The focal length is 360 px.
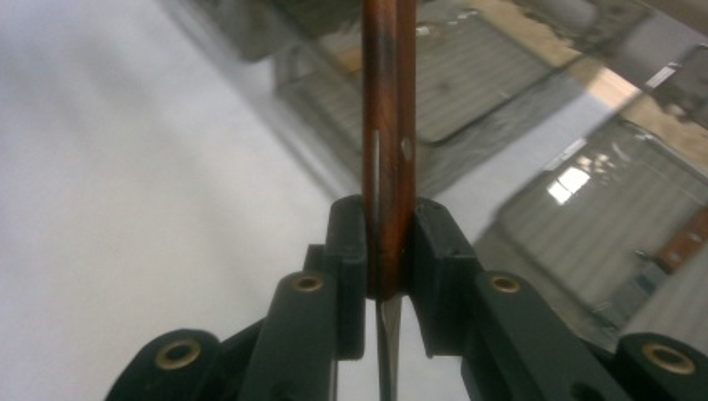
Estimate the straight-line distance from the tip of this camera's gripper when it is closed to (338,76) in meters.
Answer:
0.117

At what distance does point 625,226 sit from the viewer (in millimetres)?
262

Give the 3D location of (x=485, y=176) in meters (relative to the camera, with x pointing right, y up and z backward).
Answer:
(0.098, 0.018, -0.270)

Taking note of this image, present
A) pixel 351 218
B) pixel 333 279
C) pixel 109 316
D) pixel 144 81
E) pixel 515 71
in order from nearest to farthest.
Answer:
1. pixel 333 279
2. pixel 351 218
3. pixel 109 316
4. pixel 144 81
5. pixel 515 71

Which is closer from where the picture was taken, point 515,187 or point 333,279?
point 333,279

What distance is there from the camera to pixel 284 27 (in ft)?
0.723

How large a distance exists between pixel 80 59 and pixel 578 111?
0.419 m

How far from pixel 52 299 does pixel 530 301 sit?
0.227 m

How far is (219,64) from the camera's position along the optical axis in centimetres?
29.8

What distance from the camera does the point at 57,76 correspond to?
26.8 centimetres

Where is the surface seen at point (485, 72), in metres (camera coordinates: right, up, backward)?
(0.122, 0.118, -0.335)

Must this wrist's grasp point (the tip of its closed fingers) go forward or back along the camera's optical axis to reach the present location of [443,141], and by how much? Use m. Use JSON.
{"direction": "forward", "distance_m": 0.068}

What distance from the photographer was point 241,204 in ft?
0.758

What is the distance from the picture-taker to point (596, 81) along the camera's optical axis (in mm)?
354

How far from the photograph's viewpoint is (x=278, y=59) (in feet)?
0.826

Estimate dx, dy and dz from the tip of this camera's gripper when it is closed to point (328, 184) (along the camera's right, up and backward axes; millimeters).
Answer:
(-26, 17, -136)

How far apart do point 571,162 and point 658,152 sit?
9.1cm

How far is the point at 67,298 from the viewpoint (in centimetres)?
18.8

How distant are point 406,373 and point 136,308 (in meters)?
0.147

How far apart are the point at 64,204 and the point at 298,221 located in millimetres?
139

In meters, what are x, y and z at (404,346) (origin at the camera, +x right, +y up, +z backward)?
(0.028, -0.080, -0.198)

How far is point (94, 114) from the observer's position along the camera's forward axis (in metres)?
0.254

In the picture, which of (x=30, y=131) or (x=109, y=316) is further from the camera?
(x=30, y=131)

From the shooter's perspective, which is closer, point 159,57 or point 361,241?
point 361,241

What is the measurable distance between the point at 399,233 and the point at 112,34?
0.335m

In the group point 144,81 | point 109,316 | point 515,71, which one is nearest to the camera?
point 109,316

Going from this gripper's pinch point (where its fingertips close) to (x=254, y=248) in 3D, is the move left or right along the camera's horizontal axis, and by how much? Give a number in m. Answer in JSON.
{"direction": "left", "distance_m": 0.068}
